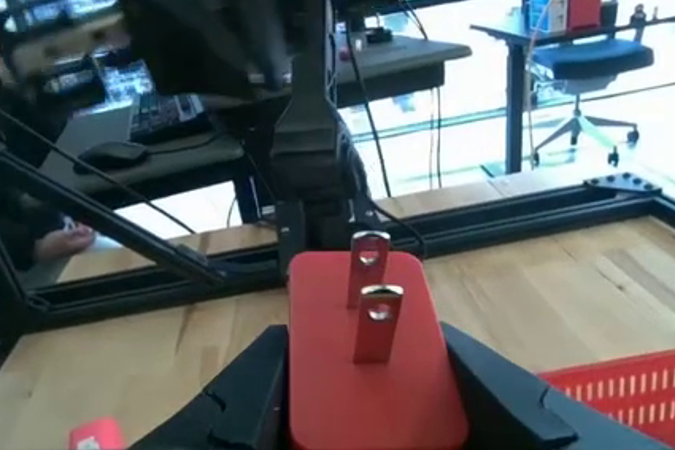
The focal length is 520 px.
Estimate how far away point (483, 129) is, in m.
3.157
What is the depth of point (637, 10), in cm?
239.2
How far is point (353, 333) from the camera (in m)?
0.091
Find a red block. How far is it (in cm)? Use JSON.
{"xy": [377, 411], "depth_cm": 7.9}
